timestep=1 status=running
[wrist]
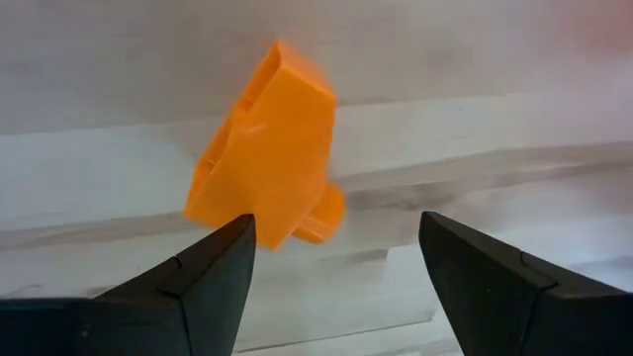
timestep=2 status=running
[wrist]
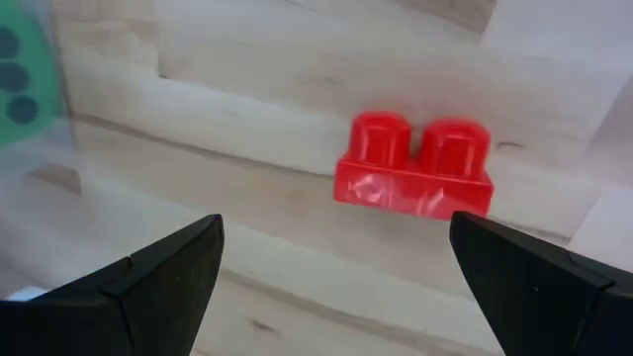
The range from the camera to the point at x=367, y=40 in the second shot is 14.5 cm.
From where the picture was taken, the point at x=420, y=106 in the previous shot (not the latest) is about 13.5 cm away.
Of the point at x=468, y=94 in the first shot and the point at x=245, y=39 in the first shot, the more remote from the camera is the point at x=468, y=94 in the first shot.
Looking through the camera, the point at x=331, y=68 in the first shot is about 12.1 cm away.
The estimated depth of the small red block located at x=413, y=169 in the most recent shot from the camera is 14.0 cm.
